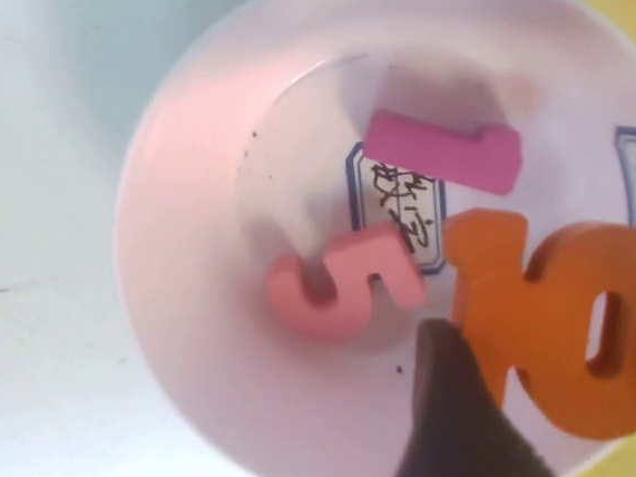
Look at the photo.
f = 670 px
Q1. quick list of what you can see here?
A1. round whitish dish, number-shaped pieces, dark gripper finger

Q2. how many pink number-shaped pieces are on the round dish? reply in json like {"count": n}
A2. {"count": 2}

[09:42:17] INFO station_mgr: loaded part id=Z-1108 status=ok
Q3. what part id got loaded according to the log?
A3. the loaded part id was Z-1108.

Q4. Looking at this photo, what's the depth of the pink bowl near x=183, y=297? I need it in cm. Round it. Format: JSON
A4. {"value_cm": 17}

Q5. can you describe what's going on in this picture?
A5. a pale round dish with some dark handwritten-style characters on it holds pink number-shaped pieces, with an orange 10 shape over its right side. a blurry dark gripper finger reaches in from the bottom. the surface around it is mostly white, with some yellow at the right corners.

